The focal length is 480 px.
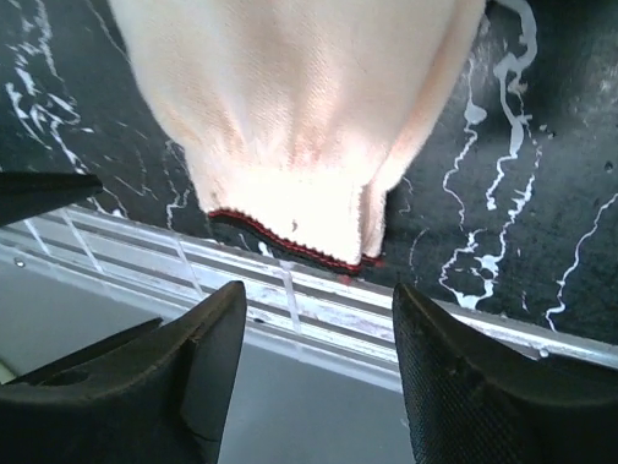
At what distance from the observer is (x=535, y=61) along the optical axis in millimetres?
136

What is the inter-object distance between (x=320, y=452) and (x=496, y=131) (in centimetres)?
35.9

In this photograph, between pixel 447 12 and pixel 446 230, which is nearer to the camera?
pixel 447 12

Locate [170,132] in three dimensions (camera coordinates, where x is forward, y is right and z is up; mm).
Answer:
(175, -50, 36)

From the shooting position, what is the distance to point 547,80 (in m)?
0.138

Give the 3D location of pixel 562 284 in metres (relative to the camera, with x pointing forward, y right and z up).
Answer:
(0.189, 0.102, -0.021)

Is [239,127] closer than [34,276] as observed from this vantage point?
Yes

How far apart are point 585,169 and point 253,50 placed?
113mm

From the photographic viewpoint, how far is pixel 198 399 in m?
0.092

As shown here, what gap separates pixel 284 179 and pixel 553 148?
0.091 m

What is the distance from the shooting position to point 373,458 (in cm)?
38.9

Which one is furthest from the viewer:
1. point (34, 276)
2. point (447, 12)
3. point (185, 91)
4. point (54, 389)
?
point (34, 276)

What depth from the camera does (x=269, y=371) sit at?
0.353m

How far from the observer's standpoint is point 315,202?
6.92 inches

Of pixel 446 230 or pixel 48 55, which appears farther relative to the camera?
pixel 48 55

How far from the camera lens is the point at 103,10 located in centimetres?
18.9

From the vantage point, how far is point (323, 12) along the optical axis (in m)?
0.139

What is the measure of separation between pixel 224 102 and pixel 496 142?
0.092 metres

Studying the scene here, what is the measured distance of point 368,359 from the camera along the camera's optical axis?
0.289 m

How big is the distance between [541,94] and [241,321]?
112mm

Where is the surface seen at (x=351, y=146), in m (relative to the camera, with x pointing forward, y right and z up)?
(0.156, 0.014, 0.028)

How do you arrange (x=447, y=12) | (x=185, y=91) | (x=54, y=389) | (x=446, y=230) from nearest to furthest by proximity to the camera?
(x=54, y=389) < (x=447, y=12) < (x=185, y=91) < (x=446, y=230)

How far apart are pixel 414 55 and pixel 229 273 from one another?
0.190 meters
